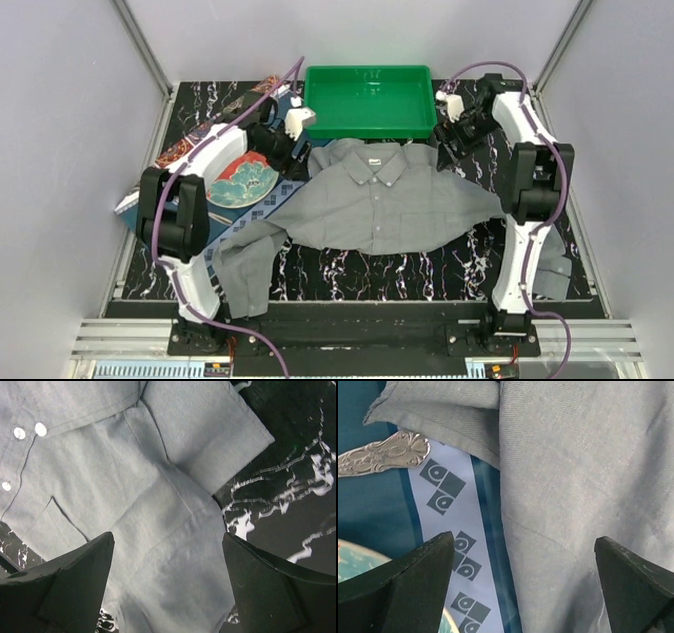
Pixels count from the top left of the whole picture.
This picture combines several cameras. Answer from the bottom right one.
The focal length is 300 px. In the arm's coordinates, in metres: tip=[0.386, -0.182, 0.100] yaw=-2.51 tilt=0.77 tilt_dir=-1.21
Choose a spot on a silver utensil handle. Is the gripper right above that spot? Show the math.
Silver utensil handle: pixel (369, 462)
Where the gripper would land: (505, 518)
Error right in the image ~ -0.089 m
Error up in the image ~ 0.037 m
Image right, in the arm's axes = (cos(yaw), sin(yaw)) = (cos(-2.51), sin(-2.51)) = (-0.807, -0.590)
Image up, in the arm's axes = (-sin(yaw), cos(yaw)) = (0.590, -0.807)
Move = error right * image right + error up * image up = -0.089 * (-0.807, -0.590) + 0.037 * (0.590, -0.807) = (0.094, 0.023) m
New position = tip + move = (0.386, -0.182) + (0.094, 0.023) = (0.480, -0.159) m
Length of the move = sqrt(0.094**2 + 0.023**2) = 0.097 m
Lined up (within 0.02 m)? 0.097 >= 0.02, so no
